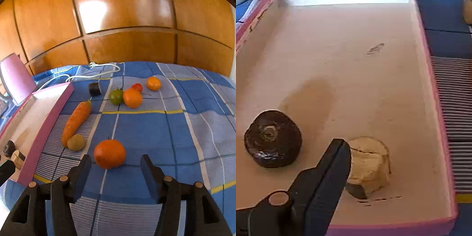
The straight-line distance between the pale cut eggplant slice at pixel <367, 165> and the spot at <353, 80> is 104 mm.
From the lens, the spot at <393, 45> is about 272 mm away.
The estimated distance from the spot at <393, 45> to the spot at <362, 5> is 100 mm.
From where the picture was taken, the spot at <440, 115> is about 170 mm away.
